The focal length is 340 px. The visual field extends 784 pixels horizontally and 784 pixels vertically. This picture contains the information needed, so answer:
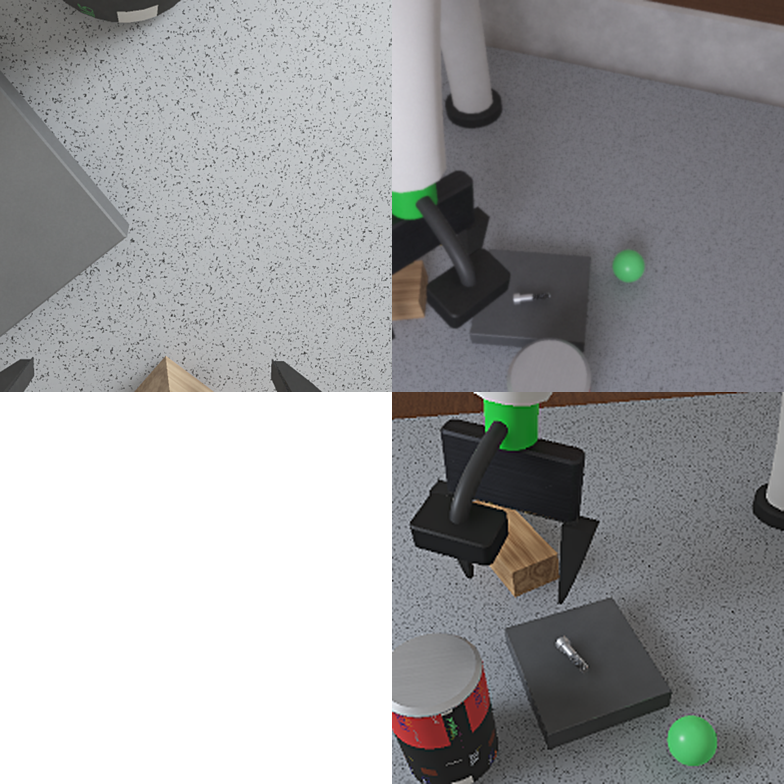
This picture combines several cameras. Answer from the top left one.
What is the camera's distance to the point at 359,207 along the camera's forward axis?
0.553 feet

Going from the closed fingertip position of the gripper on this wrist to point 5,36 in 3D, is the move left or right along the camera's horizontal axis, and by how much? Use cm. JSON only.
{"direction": "left", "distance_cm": 6.0}

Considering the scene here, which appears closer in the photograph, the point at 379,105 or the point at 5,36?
the point at 5,36

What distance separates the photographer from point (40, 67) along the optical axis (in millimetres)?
138

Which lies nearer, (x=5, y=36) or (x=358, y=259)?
(x=5, y=36)

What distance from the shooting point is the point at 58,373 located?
15.6 centimetres

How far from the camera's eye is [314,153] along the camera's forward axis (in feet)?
0.530

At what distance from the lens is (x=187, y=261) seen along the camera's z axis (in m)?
0.159

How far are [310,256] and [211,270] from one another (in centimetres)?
4.9

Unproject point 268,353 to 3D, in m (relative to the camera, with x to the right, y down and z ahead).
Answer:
(0.036, 0.078, 0.171)

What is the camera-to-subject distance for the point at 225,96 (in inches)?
5.97

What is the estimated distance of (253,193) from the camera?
15.9 centimetres

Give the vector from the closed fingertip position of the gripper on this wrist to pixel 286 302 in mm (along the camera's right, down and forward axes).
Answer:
(62, -17, 32)

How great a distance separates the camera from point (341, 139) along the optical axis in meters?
0.163

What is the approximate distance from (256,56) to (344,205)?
0.268 feet

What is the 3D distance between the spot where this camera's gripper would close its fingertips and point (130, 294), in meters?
0.033

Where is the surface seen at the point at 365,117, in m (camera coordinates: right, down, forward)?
(0.079, -0.037, 0.163)

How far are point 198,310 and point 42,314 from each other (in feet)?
0.235

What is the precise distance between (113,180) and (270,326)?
105mm

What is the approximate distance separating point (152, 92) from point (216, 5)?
0.151ft

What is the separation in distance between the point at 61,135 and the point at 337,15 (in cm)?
13.3

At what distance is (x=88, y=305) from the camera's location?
15.4 cm

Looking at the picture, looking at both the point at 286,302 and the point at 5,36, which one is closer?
the point at 5,36

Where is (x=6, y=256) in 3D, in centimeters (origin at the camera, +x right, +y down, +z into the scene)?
(-7.0, 2.2, 12.2)
